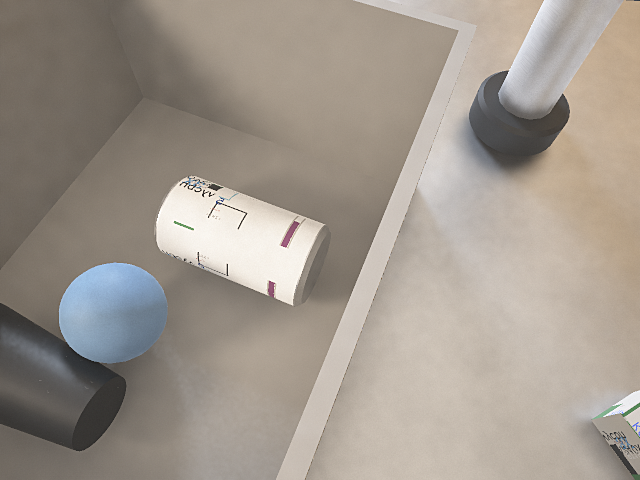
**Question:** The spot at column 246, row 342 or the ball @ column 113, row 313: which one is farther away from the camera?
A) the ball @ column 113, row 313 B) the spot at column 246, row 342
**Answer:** B) the spot at column 246, row 342

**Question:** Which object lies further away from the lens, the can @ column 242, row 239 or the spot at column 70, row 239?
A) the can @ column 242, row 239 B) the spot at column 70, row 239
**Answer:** B) the spot at column 70, row 239

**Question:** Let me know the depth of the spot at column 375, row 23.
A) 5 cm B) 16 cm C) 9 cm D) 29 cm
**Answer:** D) 29 cm

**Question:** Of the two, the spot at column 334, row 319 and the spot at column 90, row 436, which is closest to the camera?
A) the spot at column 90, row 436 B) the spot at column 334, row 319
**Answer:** A) the spot at column 90, row 436

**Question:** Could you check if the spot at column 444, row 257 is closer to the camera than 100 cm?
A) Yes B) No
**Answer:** A) Yes

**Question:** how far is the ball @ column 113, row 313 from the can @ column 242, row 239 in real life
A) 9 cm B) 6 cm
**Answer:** A) 9 cm

